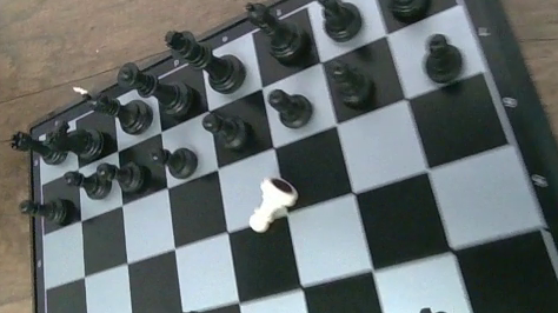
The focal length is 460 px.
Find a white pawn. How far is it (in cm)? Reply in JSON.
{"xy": [278, 194], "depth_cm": 19.2}
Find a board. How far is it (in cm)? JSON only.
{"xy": [438, 204], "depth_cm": 17.6}
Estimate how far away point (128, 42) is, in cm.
29.4
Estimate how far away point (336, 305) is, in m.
0.185
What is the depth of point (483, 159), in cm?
17.3
